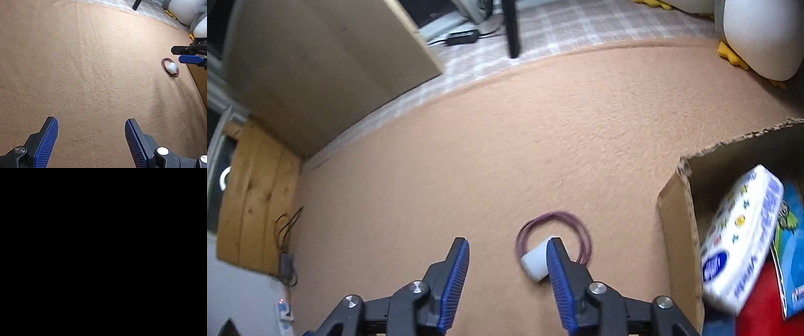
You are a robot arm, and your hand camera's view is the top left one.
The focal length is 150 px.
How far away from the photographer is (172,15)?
1.918 ft

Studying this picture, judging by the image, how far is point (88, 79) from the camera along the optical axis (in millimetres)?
263

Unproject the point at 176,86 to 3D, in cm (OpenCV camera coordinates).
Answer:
(17.8, 0.7, 34.6)

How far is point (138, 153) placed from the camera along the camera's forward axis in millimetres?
85

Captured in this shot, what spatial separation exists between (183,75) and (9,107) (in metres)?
0.41

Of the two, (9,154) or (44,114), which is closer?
(9,154)

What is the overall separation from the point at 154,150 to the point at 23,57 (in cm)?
24.2

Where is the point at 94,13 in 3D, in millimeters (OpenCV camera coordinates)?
(-22, -184, 370)

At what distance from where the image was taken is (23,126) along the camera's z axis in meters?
0.18

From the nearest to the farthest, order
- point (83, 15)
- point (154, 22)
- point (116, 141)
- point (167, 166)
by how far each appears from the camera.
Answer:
point (167, 166)
point (116, 141)
point (83, 15)
point (154, 22)

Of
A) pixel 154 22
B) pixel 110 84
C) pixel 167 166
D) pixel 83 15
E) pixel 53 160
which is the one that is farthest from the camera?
pixel 154 22

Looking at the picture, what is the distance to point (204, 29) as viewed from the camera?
0.48m

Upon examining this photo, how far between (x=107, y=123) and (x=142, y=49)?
0.700ft

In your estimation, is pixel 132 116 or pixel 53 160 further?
pixel 132 116

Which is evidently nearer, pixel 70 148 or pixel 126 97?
pixel 70 148

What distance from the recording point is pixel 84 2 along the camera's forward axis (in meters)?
0.39

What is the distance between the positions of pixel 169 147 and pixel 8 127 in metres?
0.27

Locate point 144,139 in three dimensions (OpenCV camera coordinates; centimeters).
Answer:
(2.6, 3.5, 9.0)

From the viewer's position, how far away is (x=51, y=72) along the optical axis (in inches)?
9.56

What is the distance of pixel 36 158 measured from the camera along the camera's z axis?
0.07m

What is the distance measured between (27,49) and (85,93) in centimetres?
13.2

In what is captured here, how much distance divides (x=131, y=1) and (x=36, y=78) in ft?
1.51

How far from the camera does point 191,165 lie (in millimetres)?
68
